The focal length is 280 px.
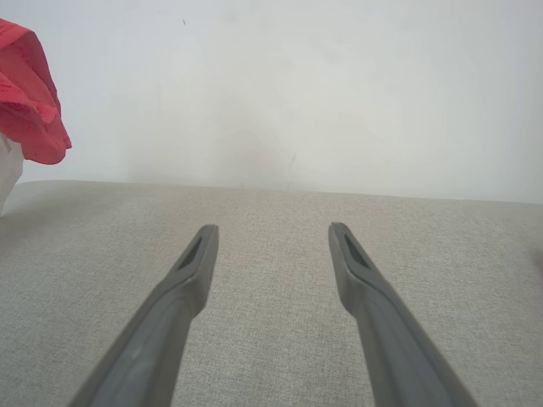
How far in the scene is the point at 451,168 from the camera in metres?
0.507

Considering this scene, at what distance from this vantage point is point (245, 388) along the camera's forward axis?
17.7 cm

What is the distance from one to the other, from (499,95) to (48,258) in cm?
68.3

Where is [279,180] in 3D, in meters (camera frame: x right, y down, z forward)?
(0.017, -0.051, 0.605)

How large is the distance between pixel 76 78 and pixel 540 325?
836 millimetres

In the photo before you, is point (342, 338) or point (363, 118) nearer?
point (342, 338)

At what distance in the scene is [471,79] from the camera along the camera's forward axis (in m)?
0.439

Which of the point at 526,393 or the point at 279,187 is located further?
the point at 279,187

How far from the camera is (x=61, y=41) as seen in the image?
22.76 inches

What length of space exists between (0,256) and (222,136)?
402mm

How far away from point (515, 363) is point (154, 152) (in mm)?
686

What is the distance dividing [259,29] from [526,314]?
0.529 metres

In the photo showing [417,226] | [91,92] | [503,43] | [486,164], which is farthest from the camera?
[91,92]

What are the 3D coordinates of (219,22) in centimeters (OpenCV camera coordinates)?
(-8.8, -31.0, 49.4)

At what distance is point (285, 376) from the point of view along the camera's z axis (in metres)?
0.182

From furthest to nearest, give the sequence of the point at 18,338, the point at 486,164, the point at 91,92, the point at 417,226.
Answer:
1. the point at 91,92
2. the point at 486,164
3. the point at 417,226
4. the point at 18,338

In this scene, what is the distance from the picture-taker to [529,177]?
0.476 meters

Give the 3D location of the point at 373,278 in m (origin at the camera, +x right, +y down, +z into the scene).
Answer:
(0.030, 0.022, 0.078)

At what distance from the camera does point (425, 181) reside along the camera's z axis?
0.529 m

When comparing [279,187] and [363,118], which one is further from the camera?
[279,187]

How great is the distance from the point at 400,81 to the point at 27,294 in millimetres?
580

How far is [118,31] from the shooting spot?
54.3 cm

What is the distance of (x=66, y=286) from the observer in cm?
26.8
